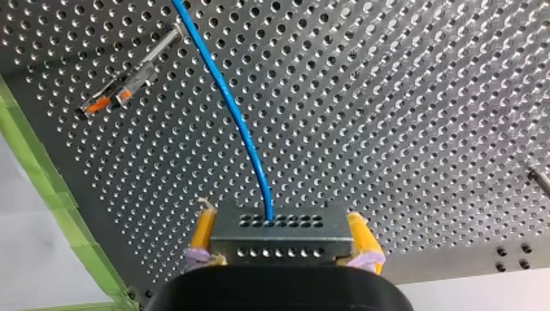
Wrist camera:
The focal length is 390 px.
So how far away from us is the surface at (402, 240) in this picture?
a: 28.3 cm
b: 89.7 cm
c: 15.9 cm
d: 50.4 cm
d: 50.4 cm

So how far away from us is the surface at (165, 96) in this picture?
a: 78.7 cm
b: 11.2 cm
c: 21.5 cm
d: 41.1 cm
d: 41.1 cm

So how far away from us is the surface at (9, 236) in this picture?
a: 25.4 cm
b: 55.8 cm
b: 55.8 cm

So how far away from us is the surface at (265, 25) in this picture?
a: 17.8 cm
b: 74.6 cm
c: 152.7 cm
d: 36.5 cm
d: 36.5 cm

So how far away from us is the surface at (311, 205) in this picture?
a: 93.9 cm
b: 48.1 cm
b: 48.1 cm

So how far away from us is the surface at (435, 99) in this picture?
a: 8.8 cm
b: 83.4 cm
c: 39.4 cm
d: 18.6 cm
c: 39.4 cm

